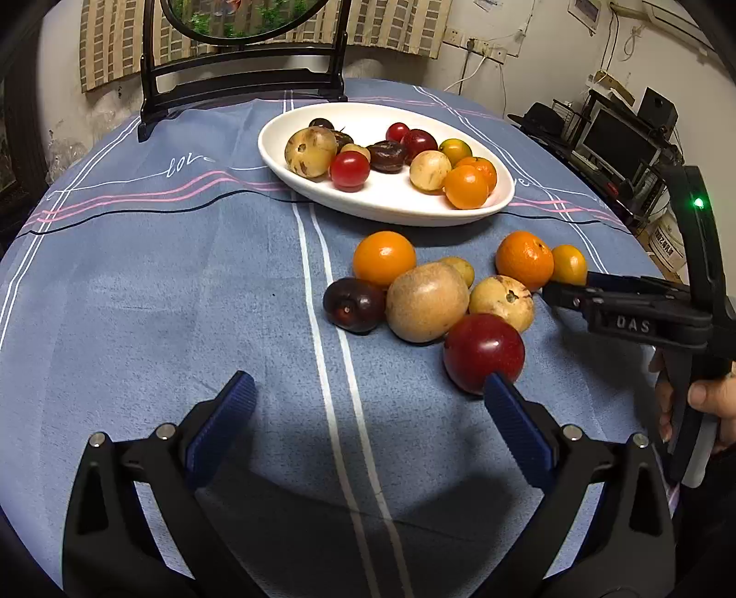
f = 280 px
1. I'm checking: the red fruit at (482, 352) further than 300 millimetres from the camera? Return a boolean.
false
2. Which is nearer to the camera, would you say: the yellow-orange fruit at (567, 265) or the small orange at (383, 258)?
the small orange
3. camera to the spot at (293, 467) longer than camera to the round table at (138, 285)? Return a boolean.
false
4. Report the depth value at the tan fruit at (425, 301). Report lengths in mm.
approx. 128 millimetres
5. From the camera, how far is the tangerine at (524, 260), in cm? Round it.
approx. 17 centimetres
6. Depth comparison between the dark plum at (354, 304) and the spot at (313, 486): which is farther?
the dark plum at (354, 304)
